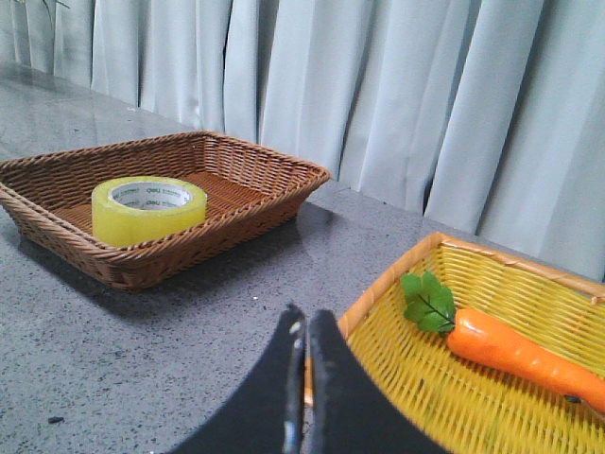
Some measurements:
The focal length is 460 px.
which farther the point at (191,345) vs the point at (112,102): the point at (112,102)
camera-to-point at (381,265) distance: 0.539 m
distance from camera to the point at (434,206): 0.681 m
